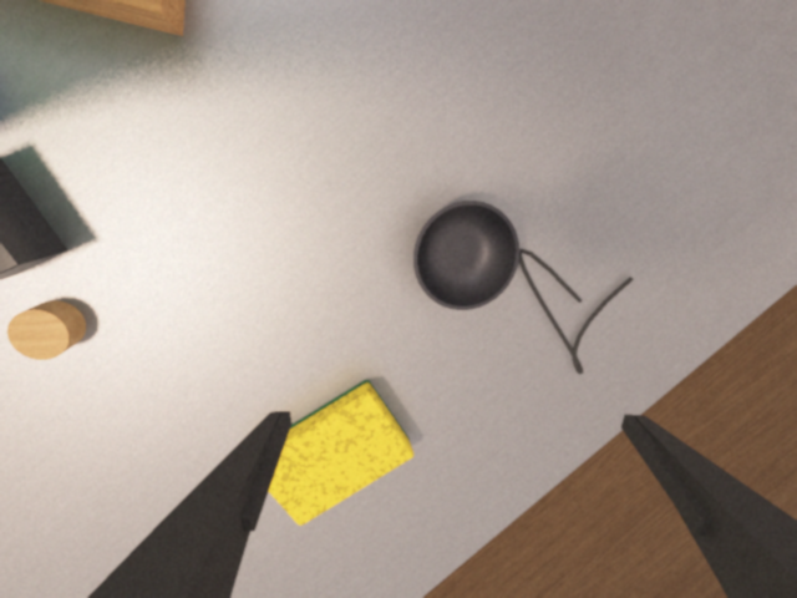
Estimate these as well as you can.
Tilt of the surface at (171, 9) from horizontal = 90°
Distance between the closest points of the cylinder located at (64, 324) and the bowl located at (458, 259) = 9.3 inches
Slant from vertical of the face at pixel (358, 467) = 90°
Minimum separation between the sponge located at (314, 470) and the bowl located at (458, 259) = 3.5 inches
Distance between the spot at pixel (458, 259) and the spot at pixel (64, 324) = 11.0 inches
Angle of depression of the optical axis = 71°
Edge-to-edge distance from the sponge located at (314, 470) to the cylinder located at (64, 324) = 6.0 inches
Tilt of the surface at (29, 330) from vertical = 90°
